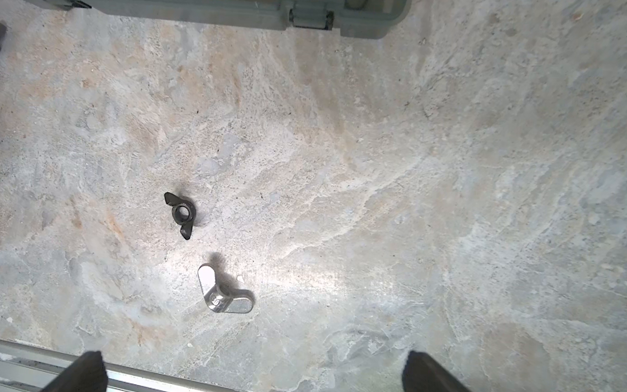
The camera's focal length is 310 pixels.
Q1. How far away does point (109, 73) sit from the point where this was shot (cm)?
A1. 23.7

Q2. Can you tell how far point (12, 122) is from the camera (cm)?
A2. 24.6

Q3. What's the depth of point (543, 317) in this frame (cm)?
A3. 25.1

